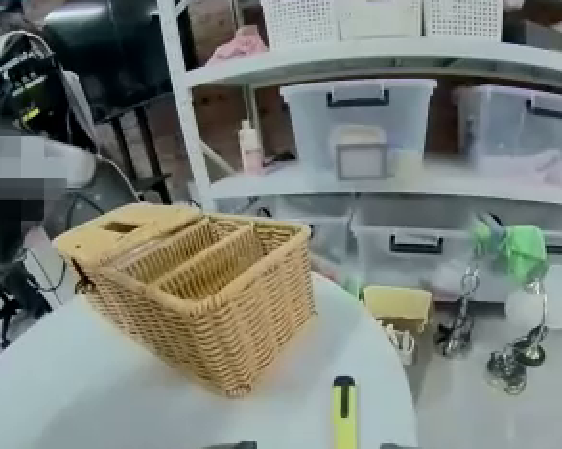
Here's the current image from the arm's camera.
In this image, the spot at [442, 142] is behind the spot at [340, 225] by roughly 28.4 centimetres.
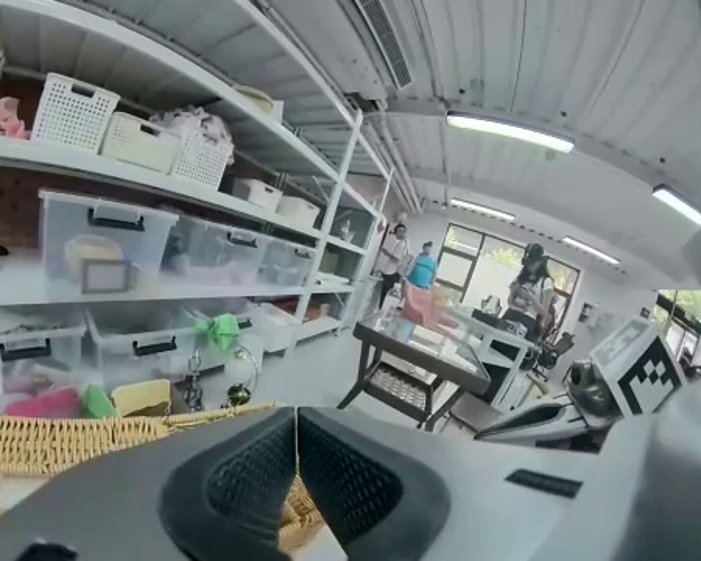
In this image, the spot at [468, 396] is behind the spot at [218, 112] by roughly 43.4 centimetres.
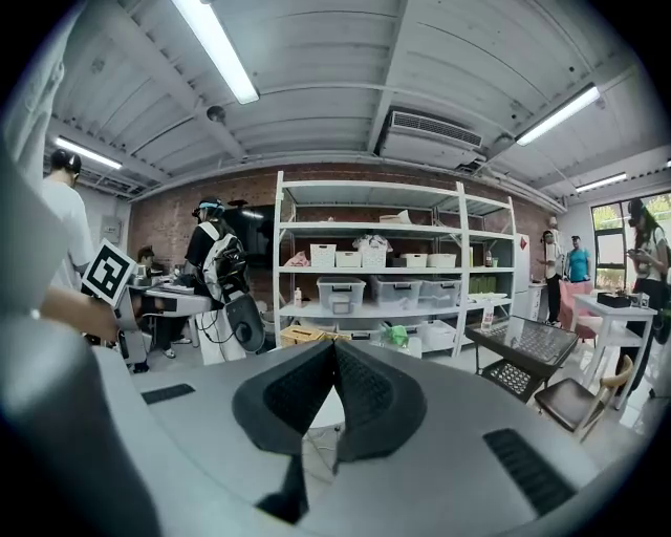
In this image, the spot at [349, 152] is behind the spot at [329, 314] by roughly 49.8 centimetres.
